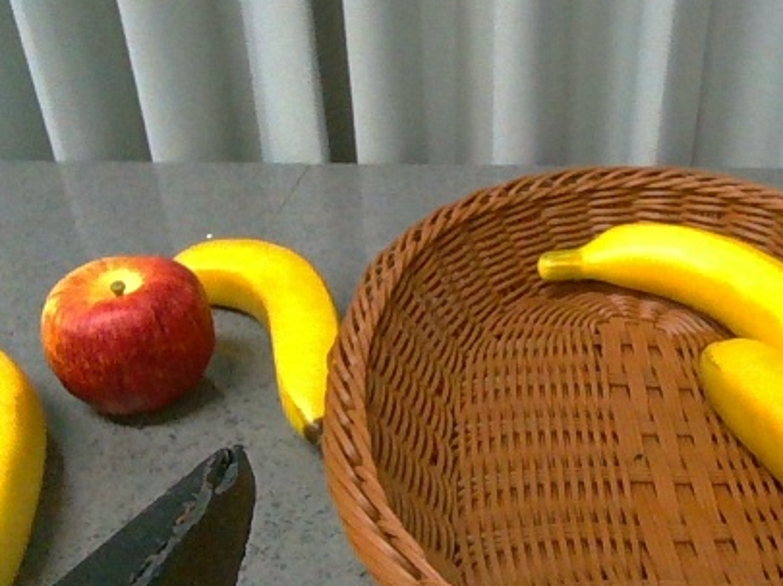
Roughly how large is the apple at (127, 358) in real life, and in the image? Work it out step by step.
Physical span ≈ 7.2 cm
Edge pixels: (127, 256), (127, 414)
Span in pixels = 414 - 256 = 158 px
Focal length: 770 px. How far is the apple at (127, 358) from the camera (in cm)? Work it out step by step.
Distance from the camera = focal length * physical span / span in pixels = 770 * 7.2 / 158 = 35.1 cm
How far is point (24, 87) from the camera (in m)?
0.639
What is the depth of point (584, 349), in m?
0.383
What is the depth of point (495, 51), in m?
0.612
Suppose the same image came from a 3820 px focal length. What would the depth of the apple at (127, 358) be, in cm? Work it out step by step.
Distance from the camera = focal length * physical span / span in pixels = 3820 * 7.2 / 158 = 174.1 cm
